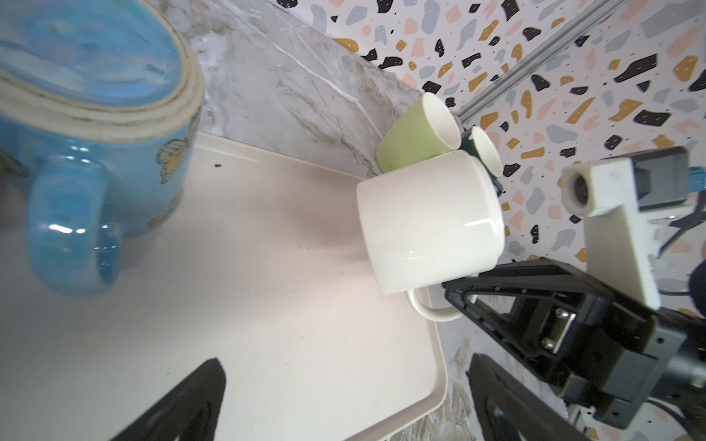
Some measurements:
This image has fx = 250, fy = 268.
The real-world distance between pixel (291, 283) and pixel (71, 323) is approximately 142 mm.
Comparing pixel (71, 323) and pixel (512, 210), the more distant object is pixel (512, 210).
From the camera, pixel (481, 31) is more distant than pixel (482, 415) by 432 mm.
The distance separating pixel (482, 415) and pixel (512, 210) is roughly 697 mm.
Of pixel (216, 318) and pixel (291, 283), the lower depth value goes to pixel (216, 318).
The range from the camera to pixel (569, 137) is 568 mm.
